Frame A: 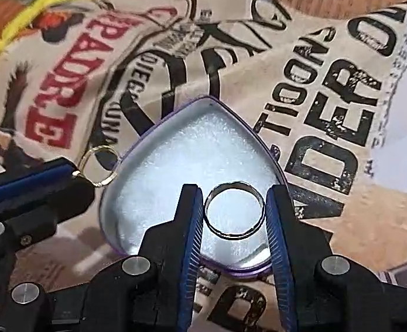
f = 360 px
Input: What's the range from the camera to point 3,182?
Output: About 13.5 centimetres
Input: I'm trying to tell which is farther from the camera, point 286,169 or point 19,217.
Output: Point 286,169
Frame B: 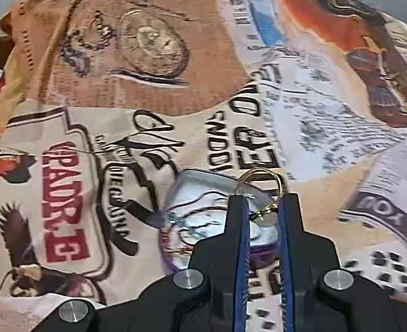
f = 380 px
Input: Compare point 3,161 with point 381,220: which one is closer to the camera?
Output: Point 381,220
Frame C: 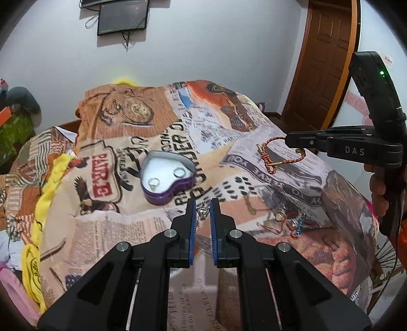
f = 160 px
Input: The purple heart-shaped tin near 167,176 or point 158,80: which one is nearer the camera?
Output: The purple heart-shaped tin near 167,176
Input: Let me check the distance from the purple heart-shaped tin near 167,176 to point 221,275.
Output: About 18.1 centimetres
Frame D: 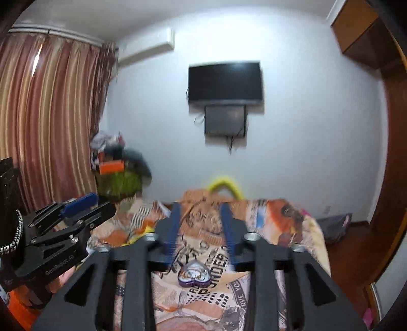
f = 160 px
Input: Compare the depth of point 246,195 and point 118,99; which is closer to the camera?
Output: Point 246,195
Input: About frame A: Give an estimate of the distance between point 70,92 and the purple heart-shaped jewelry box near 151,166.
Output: About 8.6 centimetres
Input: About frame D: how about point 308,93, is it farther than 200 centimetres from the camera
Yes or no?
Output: No
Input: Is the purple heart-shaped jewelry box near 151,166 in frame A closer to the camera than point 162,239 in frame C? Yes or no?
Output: No
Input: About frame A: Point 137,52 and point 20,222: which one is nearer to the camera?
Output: Point 20,222
